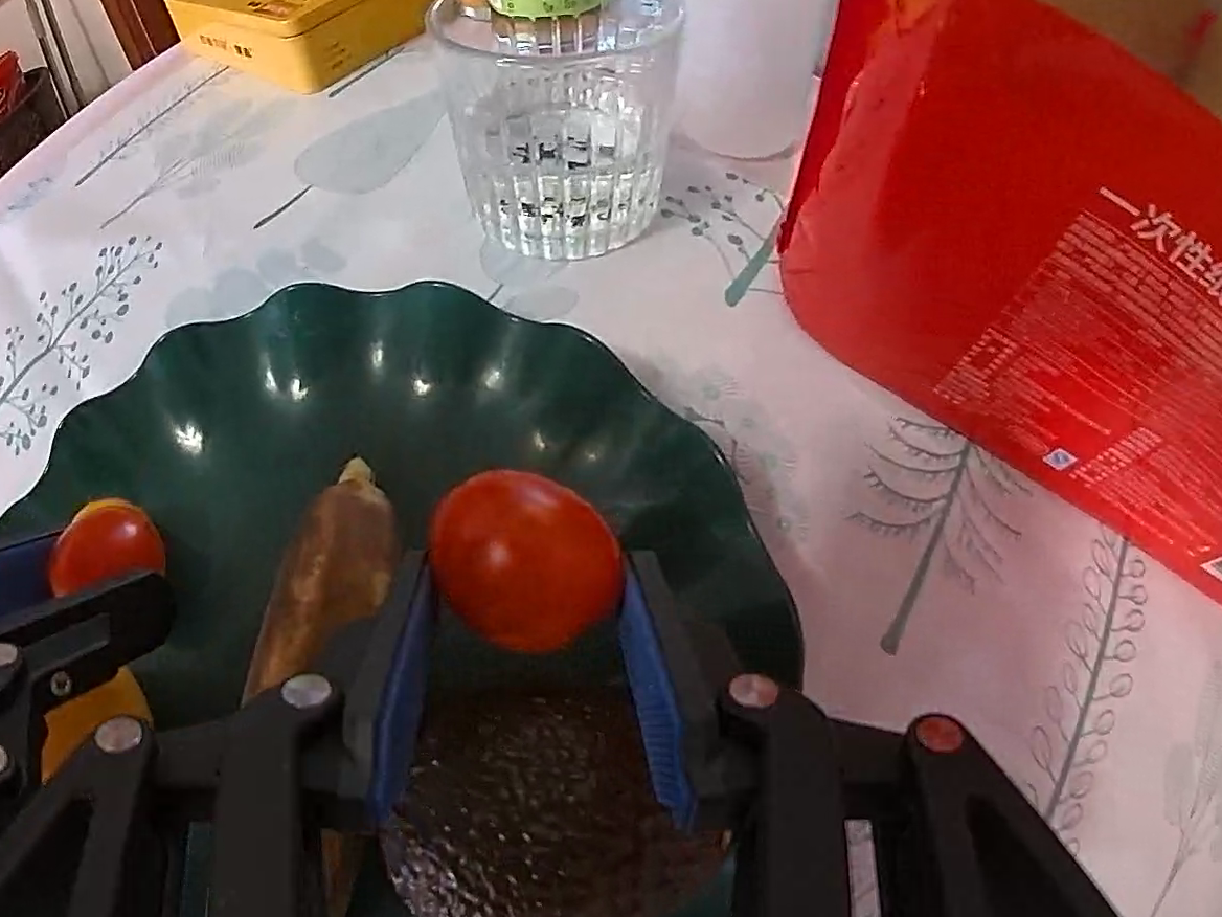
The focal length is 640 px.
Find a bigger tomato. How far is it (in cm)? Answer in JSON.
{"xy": [526, 562], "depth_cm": 10.6}
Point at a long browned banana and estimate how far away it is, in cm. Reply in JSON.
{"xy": [341, 558], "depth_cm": 12.2}
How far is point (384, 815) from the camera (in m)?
0.067
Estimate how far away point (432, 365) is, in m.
0.186
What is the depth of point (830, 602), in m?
0.160
